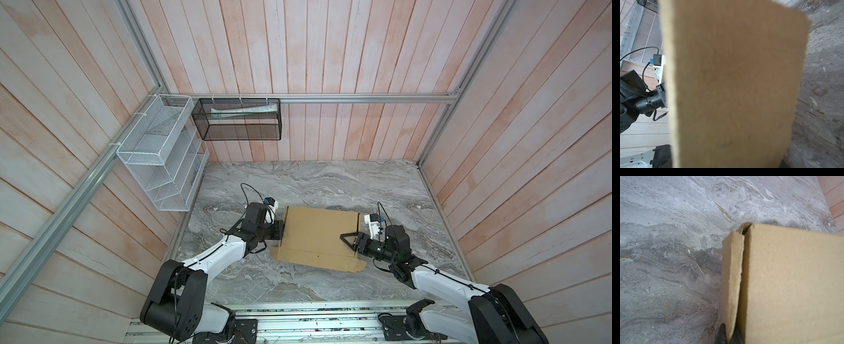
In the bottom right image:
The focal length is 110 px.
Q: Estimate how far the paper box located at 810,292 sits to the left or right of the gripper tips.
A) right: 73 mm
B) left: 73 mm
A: A
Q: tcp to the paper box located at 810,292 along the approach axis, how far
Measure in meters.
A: 0.012 m
